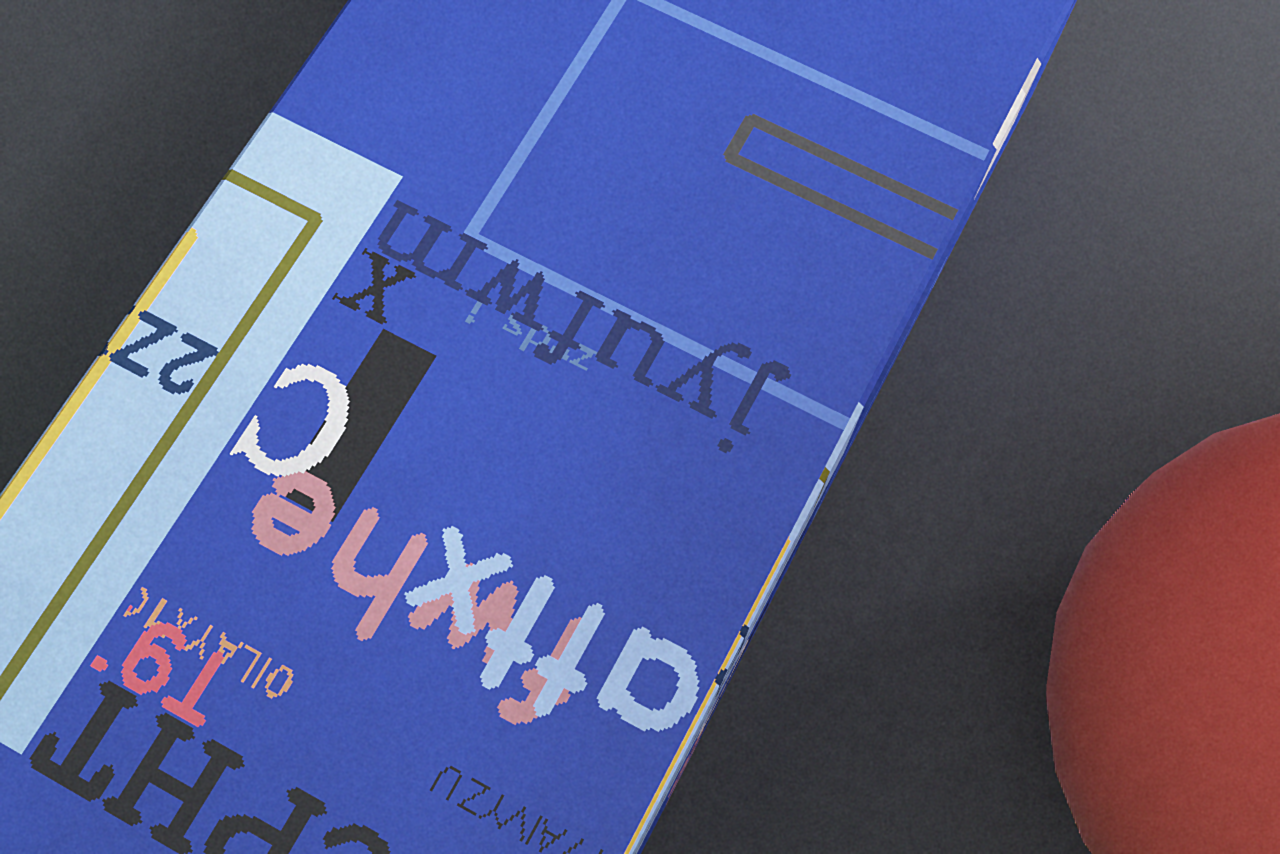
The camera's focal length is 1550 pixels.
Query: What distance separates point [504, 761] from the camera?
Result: ~17.6 centimetres
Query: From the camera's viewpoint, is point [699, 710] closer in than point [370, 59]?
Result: yes
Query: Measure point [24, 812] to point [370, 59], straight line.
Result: ~10.3 centimetres
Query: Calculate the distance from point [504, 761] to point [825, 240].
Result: ~7.7 centimetres
